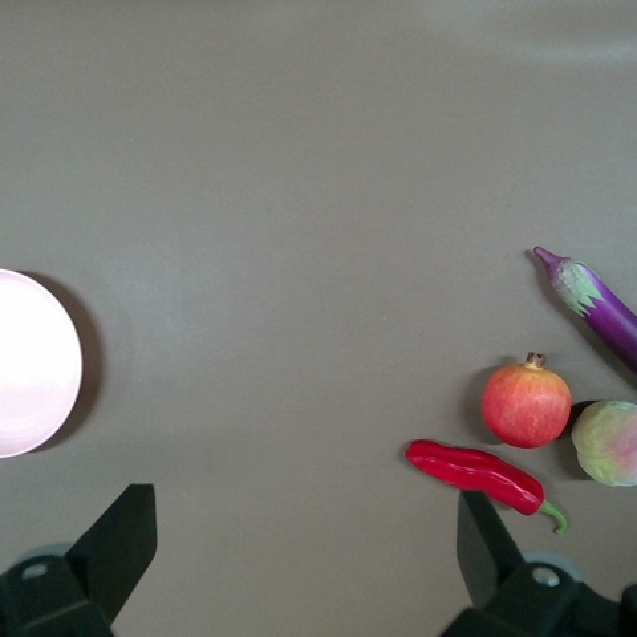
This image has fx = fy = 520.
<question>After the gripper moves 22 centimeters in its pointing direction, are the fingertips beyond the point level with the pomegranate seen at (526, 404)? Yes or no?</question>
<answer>No</answer>
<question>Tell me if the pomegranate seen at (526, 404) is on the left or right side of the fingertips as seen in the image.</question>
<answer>Right</answer>
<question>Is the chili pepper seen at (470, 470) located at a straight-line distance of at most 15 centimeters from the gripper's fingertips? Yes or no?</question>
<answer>No</answer>
